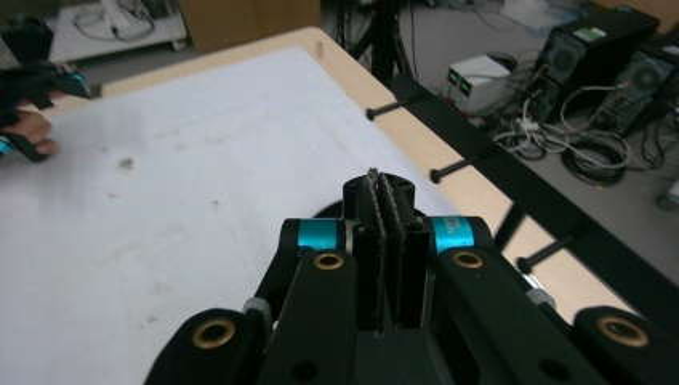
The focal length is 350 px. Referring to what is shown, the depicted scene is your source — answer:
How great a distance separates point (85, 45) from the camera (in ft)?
5.928

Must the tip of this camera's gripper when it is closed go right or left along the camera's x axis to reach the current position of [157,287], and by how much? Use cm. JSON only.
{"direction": "left", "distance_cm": 19.6}

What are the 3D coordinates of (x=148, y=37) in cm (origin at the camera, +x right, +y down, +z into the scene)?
(-102.3, -82.5, 185.0)

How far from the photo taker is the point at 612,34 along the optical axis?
4.168ft

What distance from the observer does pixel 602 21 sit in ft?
4.360

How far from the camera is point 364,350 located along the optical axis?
312mm

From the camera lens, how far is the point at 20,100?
41.5 cm

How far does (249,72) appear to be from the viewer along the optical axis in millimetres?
608

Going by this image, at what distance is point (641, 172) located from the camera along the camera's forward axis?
1.358 m

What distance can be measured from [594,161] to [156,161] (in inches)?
61.83

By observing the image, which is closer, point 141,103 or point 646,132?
point 141,103

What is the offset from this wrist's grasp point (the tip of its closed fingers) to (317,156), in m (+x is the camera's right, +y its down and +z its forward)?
(-0.038, -0.055, 0.362)

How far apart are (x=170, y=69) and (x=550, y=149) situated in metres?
1.432

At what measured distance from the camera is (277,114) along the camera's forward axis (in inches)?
20.98

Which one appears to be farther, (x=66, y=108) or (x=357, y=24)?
(x=357, y=24)

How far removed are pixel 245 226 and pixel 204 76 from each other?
34.1 centimetres

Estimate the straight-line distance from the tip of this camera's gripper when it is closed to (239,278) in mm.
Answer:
287

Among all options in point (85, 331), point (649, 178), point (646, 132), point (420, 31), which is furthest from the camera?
point (420, 31)

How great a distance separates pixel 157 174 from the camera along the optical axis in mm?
459

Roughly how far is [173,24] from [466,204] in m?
2.073

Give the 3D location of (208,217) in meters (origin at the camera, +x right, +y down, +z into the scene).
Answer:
(-0.155, 0.030, 0.413)

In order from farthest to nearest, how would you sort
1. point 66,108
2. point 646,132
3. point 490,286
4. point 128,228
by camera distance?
point 646,132
point 66,108
point 128,228
point 490,286

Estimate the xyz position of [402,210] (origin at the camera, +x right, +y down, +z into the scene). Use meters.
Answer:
(0.016, 0.005, 0.091)

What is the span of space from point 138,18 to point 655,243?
2643 mm

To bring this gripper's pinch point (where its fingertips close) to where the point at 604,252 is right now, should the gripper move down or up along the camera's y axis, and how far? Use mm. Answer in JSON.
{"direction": "down", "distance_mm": 23}

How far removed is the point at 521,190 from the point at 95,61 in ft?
7.474

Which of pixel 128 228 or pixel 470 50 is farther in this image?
pixel 470 50
